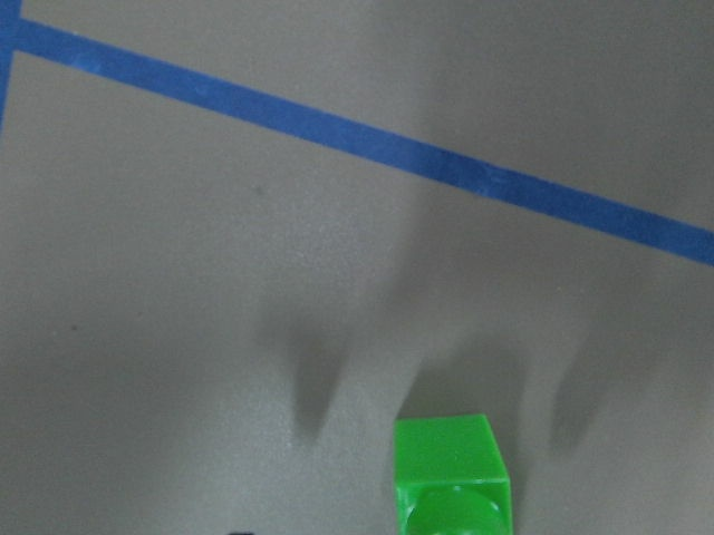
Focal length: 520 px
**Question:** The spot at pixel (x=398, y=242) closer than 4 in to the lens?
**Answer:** no

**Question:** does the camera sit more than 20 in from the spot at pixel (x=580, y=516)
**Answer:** no

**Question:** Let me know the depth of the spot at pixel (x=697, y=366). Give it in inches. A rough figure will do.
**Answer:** 7 in

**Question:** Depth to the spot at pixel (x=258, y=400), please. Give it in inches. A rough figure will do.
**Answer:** 7 in

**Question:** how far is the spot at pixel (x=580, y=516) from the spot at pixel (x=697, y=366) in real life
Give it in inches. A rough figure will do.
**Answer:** 3 in

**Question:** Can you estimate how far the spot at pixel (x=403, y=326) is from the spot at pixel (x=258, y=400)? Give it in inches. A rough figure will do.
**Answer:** 2 in

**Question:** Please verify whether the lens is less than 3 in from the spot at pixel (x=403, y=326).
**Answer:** no

